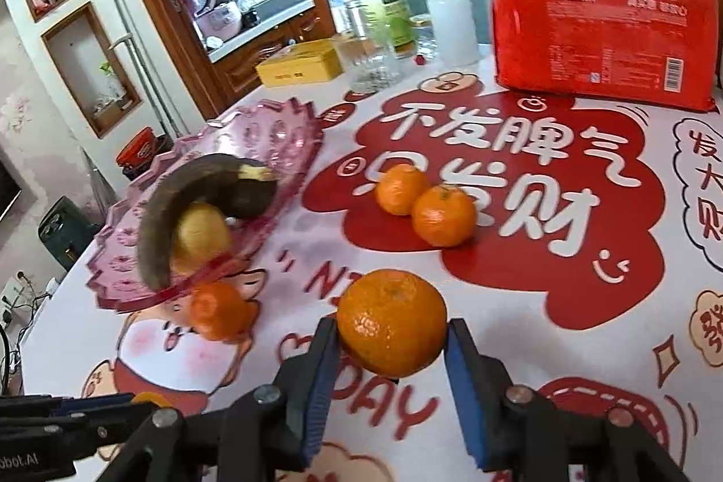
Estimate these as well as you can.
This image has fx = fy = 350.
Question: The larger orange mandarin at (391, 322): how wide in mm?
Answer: 38

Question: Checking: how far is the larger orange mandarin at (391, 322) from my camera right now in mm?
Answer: 106

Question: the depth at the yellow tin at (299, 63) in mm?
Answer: 535

